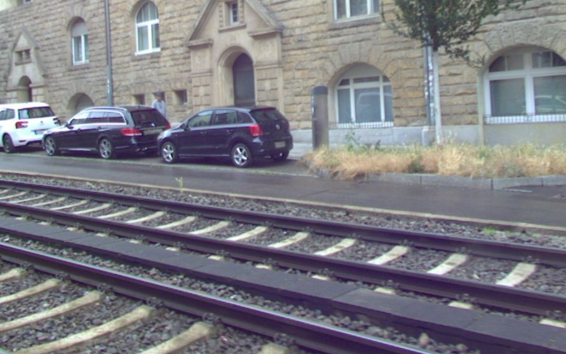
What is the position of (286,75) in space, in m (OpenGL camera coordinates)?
(0.11, 3.06, -19.53)

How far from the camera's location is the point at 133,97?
79.8 feet

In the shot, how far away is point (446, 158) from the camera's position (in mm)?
11947

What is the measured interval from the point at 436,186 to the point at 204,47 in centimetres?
1196

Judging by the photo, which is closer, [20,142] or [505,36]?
[505,36]

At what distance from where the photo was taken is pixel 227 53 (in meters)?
21.0

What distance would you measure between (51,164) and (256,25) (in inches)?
296

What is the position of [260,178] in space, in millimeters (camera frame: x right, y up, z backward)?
(-488, -21, -13503)

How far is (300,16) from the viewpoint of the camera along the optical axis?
18.9 metres

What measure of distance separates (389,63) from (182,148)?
6.07 meters

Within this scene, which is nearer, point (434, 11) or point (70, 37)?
point (434, 11)

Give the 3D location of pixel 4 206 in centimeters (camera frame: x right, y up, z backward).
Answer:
(-476, -49, -1072)

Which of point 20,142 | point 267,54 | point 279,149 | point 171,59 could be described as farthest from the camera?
point 171,59

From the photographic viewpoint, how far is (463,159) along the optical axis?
11.9 meters

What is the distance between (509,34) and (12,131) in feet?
51.8

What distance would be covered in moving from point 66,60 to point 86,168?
11876mm

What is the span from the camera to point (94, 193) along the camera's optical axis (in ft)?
37.6

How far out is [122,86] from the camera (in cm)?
2471

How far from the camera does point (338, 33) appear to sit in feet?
59.7

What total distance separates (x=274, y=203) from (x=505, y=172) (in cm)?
461

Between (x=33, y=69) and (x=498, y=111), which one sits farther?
(x=33, y=69)

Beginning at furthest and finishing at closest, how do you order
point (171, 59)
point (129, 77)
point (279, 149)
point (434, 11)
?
point (129, 77) > point (171, 59) > point (279, 149) > point (434, 11)

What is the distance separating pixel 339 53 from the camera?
18249 millimetres
